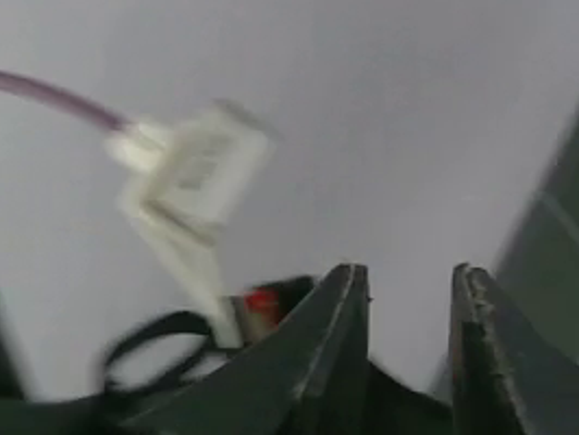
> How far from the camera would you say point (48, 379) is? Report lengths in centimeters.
61.6 centimeters
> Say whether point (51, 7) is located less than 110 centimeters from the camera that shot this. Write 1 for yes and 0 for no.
1
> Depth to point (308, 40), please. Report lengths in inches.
20.5 inches
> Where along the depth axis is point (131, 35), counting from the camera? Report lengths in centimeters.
50.6 centimeters
